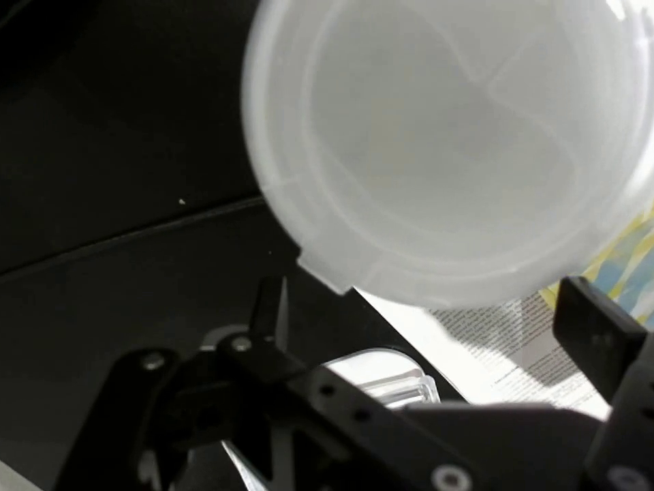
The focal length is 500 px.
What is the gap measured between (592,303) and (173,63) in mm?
278

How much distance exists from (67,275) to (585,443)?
0.37 meters

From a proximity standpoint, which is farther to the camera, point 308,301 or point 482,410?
point 308,301

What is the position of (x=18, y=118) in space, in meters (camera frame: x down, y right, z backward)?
(-0.083, -0.202, -0.330)

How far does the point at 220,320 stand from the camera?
38.1cm

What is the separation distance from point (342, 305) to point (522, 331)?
139mm

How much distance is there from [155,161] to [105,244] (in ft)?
0.24

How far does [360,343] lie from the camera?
1.271ft

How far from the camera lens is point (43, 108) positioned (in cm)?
32.7

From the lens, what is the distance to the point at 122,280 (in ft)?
1.21

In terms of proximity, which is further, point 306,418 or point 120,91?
point 120,91

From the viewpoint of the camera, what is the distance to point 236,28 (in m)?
0.31

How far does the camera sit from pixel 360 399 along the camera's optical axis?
0.09 meters

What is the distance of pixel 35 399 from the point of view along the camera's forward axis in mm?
413

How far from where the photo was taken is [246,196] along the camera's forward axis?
1.127 ft

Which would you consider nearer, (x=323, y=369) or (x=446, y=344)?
(x=323, y=369)

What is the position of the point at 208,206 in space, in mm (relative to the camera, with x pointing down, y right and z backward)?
(-27, -82, -347)

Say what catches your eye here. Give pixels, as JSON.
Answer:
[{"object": "cable", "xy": [76, 253]}]
